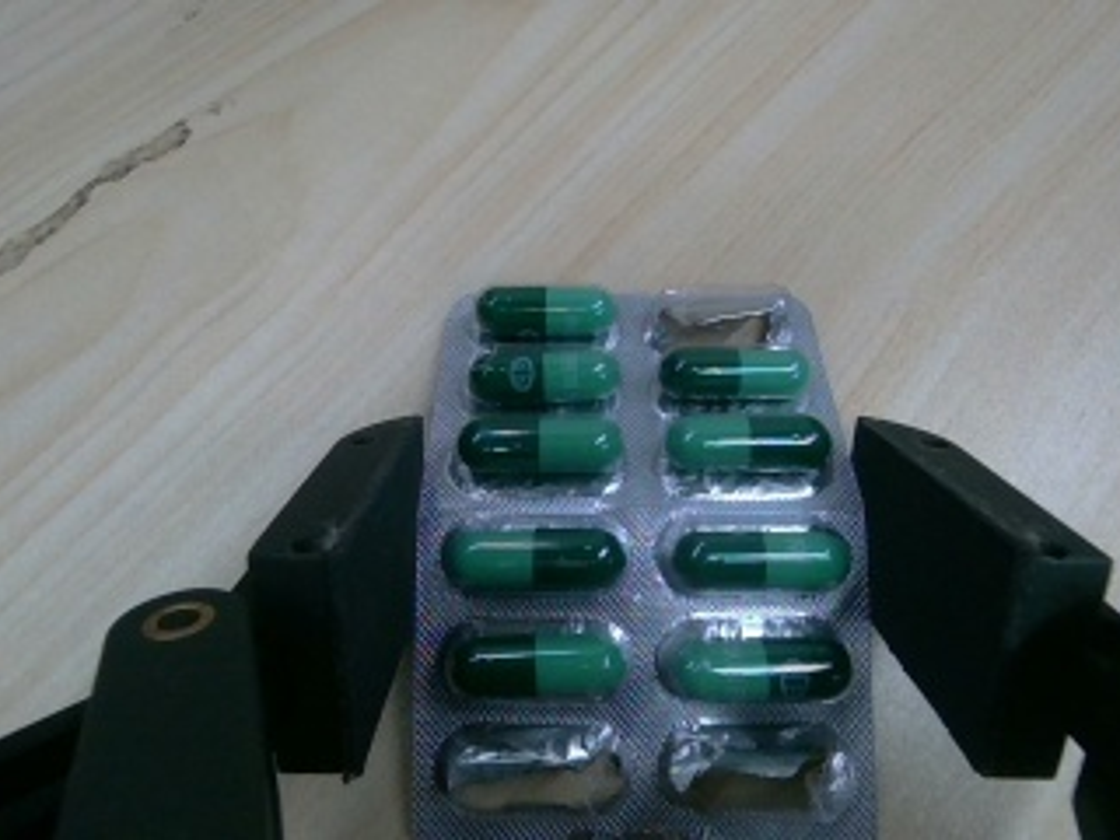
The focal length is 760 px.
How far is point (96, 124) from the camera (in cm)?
13.7
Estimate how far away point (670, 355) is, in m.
0.095
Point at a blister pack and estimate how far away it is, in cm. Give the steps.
Position in the image: (635, 526)
Edge pixels: (418, 563), (866, 563)
Apparent size = 866 − 418 = 448 px
True size ≈ 5.1 cm
Distance = focal length × true size / apparent size = 760 × 5.1 / 448 = 8.7 cm
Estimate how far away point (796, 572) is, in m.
0.083
